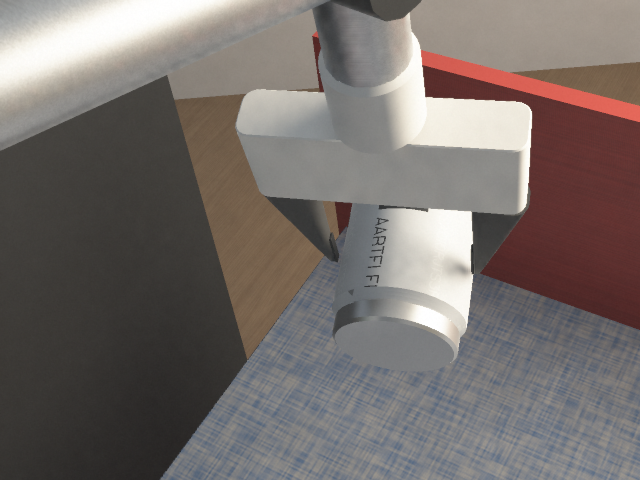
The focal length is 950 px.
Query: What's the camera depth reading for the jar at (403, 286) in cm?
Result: 56.3
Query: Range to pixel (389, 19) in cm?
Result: 36.9
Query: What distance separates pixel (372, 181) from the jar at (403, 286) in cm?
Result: 9.0
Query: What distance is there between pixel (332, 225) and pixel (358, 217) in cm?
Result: 169.6
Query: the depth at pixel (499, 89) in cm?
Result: 85.3
